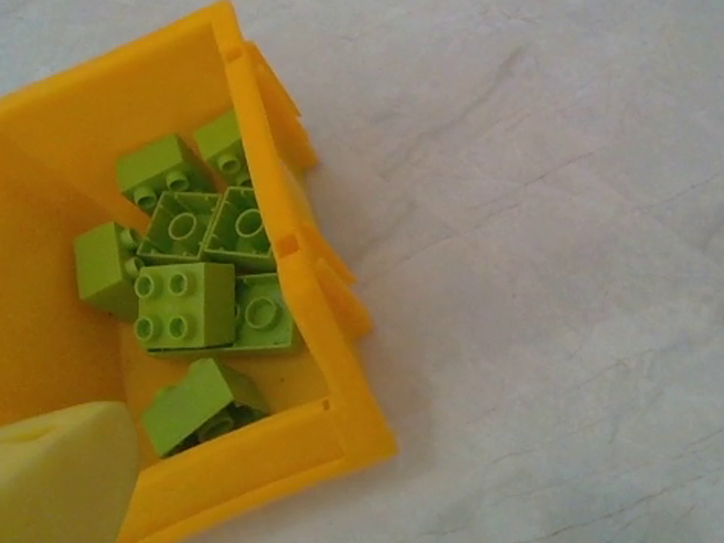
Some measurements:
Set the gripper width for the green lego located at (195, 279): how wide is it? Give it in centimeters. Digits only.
3.6
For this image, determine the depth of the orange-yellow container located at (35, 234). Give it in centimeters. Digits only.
23.9
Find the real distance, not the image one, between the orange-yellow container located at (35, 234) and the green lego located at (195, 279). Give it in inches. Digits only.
2.9
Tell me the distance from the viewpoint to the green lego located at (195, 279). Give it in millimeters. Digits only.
227
